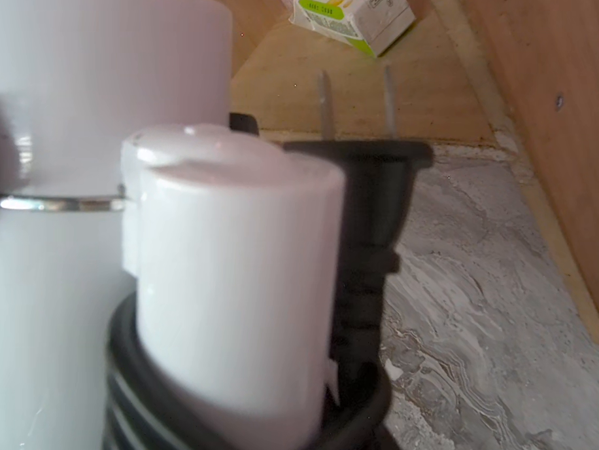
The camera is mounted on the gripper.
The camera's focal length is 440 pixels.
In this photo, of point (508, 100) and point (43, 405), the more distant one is point (508, 100).
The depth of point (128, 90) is 0.08 m.
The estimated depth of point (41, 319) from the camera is 0.08 m.
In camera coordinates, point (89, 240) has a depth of 0.08 m.
